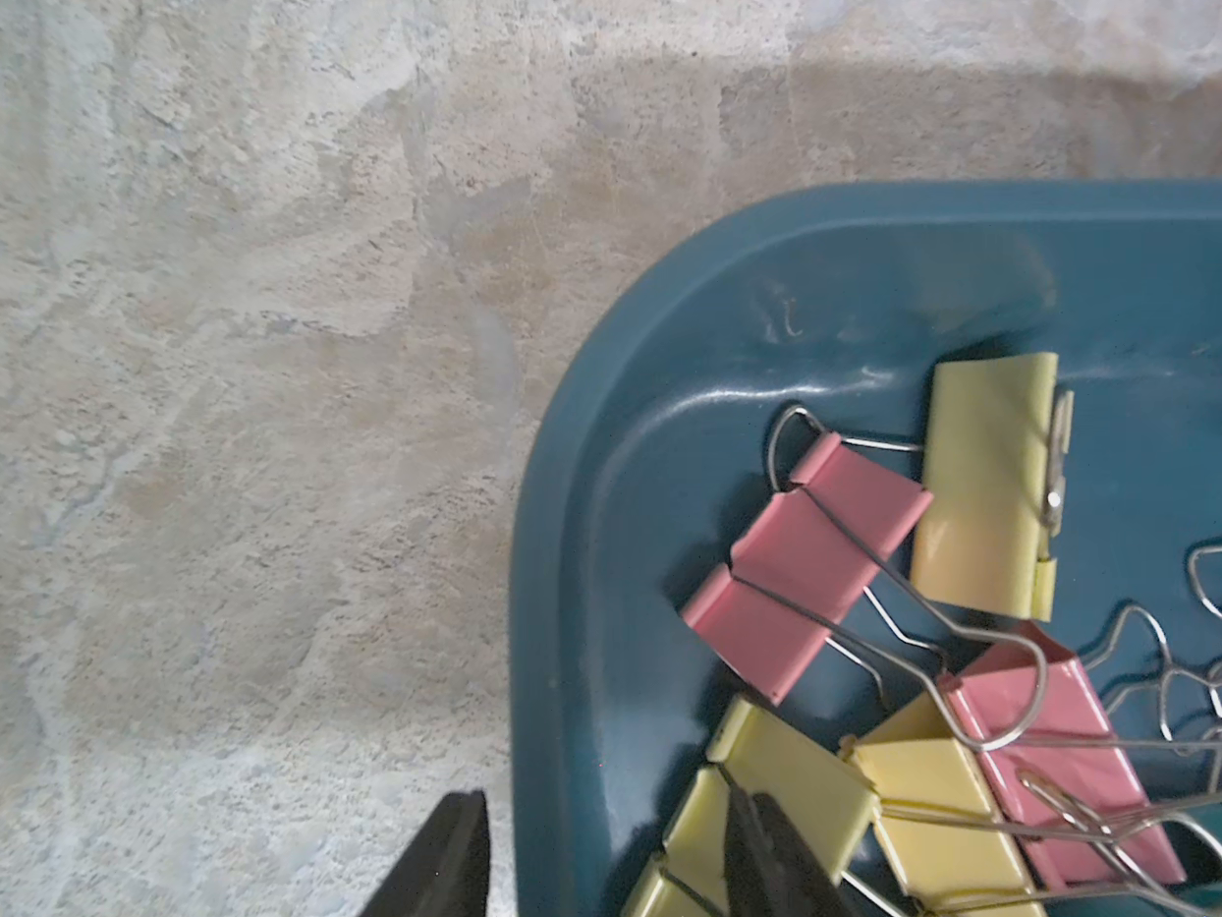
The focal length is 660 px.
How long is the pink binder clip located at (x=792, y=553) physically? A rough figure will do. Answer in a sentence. The actual length of the pink binder clip located at (x=792, y=553) is close to 5 centimetres.
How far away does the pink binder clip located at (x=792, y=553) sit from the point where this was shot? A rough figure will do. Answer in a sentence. Relative to the camera, the pink binder clip located at (x=792, y=553) sits at a depth of 13 centimetres.
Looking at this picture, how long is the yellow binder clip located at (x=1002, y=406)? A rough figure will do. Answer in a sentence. In real life, the yellow binder clip located at (x=1002, y=406) is about 5 centimetres long.
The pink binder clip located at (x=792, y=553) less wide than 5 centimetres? yes
